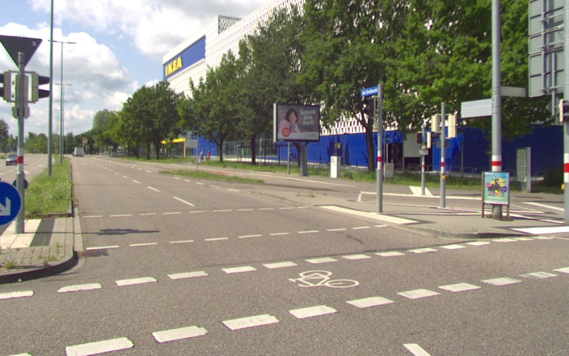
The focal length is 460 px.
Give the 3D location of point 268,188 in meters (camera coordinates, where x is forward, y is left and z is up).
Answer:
(28.85, 1.02, -0.63)

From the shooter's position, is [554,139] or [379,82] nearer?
[379,82]

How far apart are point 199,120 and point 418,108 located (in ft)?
134

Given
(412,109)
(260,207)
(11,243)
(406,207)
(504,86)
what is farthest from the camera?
(412,109)

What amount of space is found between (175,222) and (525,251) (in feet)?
27.6

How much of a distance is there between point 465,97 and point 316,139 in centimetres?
1182

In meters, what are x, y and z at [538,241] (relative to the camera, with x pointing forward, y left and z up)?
(10.73, -5.55, -1.32)

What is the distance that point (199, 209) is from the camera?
1596cm

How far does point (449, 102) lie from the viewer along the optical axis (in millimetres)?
27070

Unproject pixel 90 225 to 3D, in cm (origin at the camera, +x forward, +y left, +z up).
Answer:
(1200, 515, -123)

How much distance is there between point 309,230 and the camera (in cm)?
1171

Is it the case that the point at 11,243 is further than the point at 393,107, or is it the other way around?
the point at 393,107

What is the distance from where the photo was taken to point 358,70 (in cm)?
3310

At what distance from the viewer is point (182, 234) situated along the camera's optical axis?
10.9 metres

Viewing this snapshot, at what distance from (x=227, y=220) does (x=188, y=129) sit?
184 ft

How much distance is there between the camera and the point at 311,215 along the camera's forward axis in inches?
583

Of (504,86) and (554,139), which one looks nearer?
(504,86)

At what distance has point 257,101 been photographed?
45614 mm

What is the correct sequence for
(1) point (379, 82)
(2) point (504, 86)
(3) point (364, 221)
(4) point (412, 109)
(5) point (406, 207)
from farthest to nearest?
(1) point (379, 82) > (4) point (412, 109) > (2) point (504, 86) > (5) point (406, 207) > (3) point (364, 221)

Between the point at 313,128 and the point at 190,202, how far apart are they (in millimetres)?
18196

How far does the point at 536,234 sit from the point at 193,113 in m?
51.8

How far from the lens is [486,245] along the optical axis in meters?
9.48

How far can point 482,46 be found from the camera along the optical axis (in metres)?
29.7
